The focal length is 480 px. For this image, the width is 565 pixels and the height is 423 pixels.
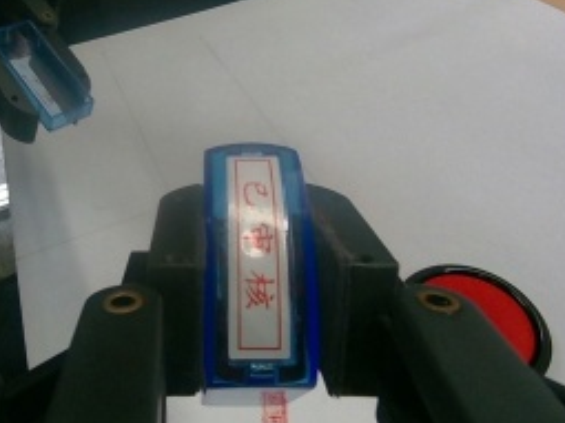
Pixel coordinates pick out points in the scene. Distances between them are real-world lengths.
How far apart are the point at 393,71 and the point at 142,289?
37.9cm

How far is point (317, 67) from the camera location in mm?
417

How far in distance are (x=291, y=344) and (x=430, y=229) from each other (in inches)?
9.19

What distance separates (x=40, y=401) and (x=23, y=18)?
204mm

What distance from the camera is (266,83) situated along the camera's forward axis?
40.4cm

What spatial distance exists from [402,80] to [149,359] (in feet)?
1.257

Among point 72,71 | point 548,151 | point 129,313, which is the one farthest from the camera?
point 548,151

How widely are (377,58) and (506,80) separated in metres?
0.099

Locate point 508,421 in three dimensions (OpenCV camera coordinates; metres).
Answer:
(0.023, 0.022, 0.054)

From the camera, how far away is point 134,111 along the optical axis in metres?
0.381

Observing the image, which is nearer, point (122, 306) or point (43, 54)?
point (122, 306)

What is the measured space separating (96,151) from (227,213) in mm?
294

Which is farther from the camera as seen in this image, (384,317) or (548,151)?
(548,151)

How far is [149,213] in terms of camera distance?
309 millimetres

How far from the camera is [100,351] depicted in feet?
0.190

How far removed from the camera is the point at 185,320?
0.076 metres

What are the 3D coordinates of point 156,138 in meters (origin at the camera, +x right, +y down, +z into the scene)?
(-0.097, -0.056, 0.359)

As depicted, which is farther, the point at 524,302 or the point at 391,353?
the point at 524,302

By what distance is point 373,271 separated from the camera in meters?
0.077

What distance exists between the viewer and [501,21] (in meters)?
0.459

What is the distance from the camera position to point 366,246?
82 millimetres

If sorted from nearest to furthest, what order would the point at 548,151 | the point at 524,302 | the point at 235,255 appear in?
1. the point at 235,255
2. the point at 524,302
3. the point at 548,151

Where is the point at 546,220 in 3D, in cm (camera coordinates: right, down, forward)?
(15.1, 0.5, 30.7)
